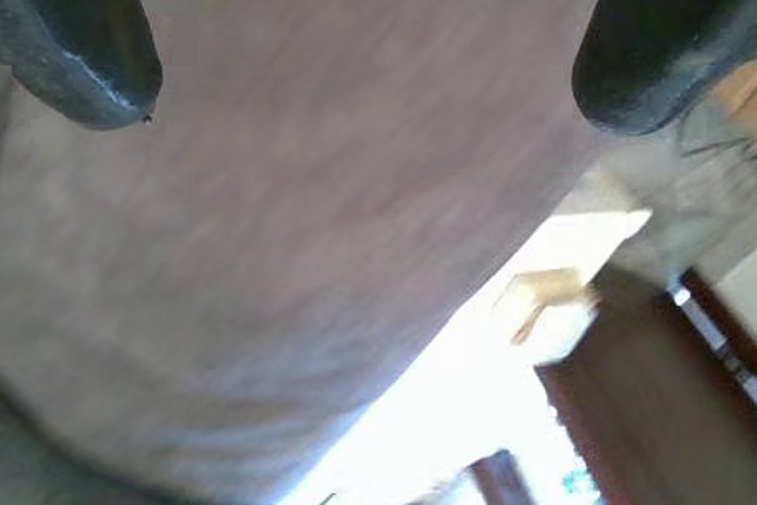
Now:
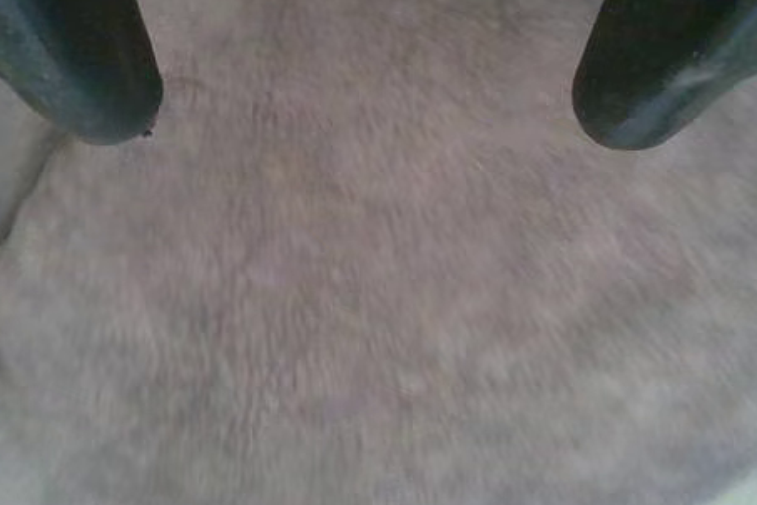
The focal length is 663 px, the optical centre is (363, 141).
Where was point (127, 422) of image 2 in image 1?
[191, 12]
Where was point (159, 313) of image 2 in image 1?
out of view
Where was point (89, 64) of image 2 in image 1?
on the gripper
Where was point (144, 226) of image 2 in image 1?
out of view
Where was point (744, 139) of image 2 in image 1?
out of view
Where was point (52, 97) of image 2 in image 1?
on the gripper
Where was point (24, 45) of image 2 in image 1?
on the gripper
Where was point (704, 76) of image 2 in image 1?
on the gripper
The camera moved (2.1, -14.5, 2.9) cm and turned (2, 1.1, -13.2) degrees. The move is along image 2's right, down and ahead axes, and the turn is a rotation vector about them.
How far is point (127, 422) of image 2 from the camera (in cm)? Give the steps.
In image 1: (191, 12)
Lens distortion: small
With the camera's turn undone = (191, 12) rotated by (-2, -1.1, 13.2) degrees = (210, -2)
Parallax in y = -2 − 422 = -424 px
Pixels from centre = -2 − 141 = -143 px
Depth = (focal length × move down − pixels from centre × move ahead) / parallax = (663 × (-14.5) − (-143) × 2.9) / (-424) = (-9613.5 − (-414.7)) / (-424) = -9198.8 / (-424) = 21.7 cm
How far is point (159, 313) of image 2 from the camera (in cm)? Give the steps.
In image 1: out of view, so can't triangulate
Depth by eye ≈ 19.3 cm
